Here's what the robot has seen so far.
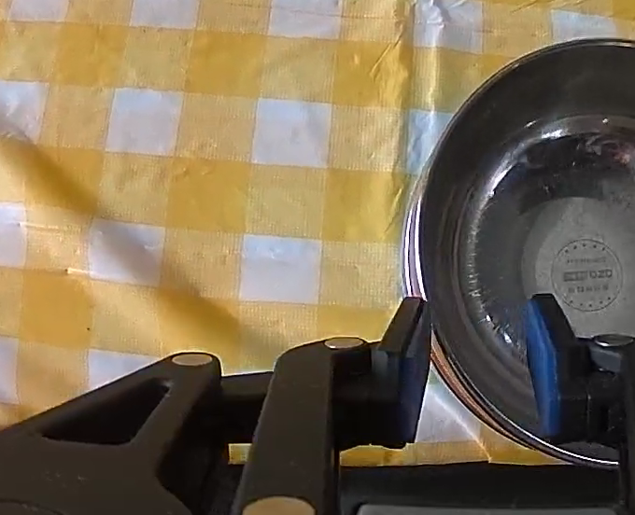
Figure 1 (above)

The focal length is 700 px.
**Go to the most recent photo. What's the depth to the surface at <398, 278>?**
About 0.272 meters.

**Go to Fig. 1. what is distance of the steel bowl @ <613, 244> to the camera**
About 0.191 meters.

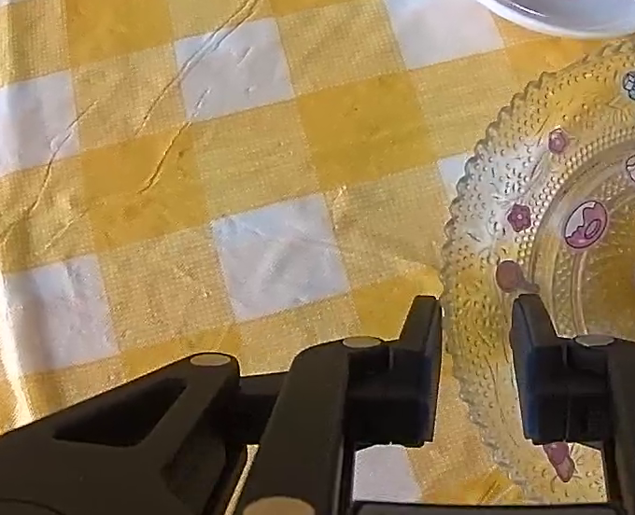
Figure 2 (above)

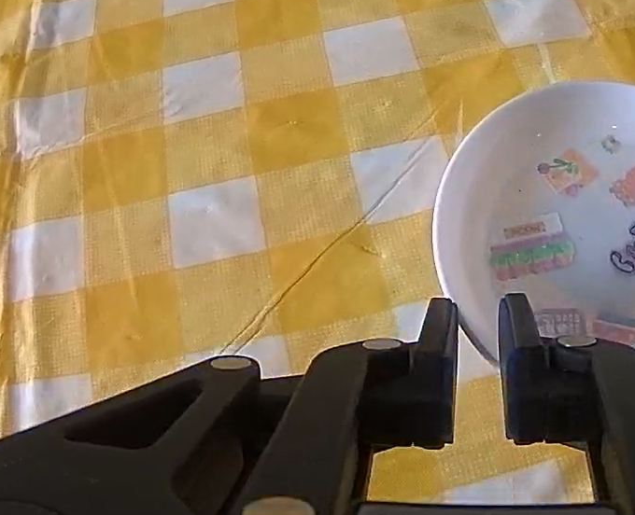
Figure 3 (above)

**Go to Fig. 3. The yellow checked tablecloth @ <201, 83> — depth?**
About 0.250 meters.

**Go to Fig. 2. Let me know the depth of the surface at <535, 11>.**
About 0.195 meters.

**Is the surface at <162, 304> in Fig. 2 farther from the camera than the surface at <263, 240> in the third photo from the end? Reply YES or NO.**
NO.

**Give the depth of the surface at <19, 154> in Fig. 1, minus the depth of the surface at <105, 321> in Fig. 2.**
0.101 meters.

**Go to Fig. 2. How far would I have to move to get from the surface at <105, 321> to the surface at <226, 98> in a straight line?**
About 0.069 meters.

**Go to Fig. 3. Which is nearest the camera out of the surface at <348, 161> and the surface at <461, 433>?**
The surface at <461, 433>.

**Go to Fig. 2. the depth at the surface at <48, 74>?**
About 0.193 meters.

